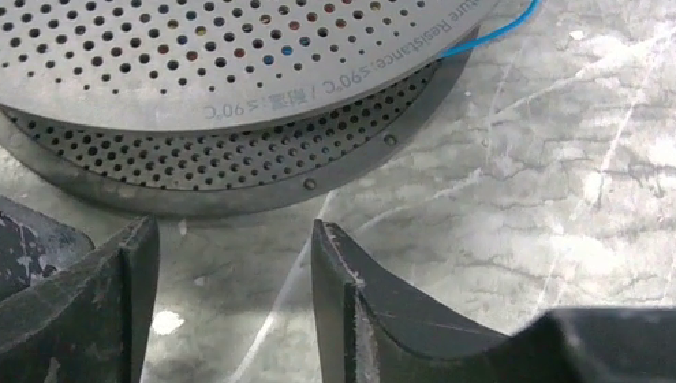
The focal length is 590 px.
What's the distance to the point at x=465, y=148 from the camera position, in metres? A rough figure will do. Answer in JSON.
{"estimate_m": 0.20}

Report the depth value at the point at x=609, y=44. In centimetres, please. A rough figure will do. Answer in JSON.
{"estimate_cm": 22}

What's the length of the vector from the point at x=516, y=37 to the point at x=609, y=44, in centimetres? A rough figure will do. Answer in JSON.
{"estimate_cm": 3}

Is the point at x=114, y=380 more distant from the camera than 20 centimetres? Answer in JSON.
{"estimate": false}

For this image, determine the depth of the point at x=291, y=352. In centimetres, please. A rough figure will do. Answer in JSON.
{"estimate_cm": 17}

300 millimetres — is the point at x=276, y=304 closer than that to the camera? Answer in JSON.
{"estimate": true}

